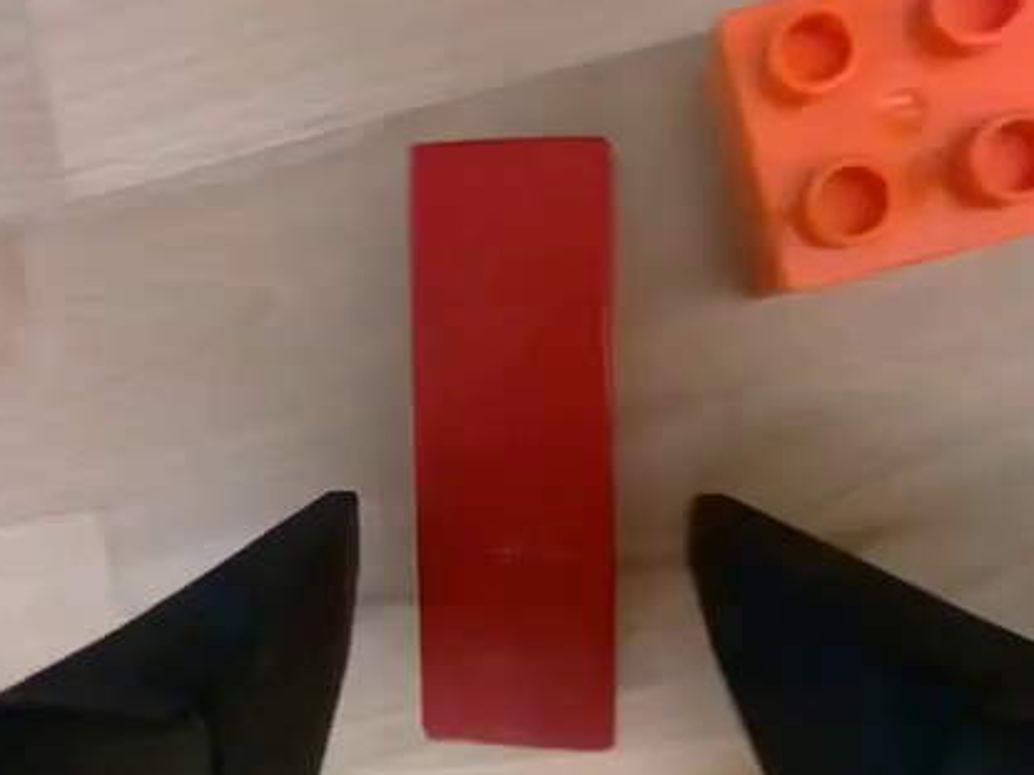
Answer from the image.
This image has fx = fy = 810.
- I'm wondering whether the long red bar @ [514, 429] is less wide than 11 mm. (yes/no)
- no
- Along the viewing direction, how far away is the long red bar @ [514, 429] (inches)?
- about 3.5 in
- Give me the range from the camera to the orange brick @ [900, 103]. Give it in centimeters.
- about 8.2 cm
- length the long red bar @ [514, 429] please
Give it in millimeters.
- about 69 mm
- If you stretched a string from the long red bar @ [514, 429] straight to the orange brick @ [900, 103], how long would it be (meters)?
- about 0.053 m
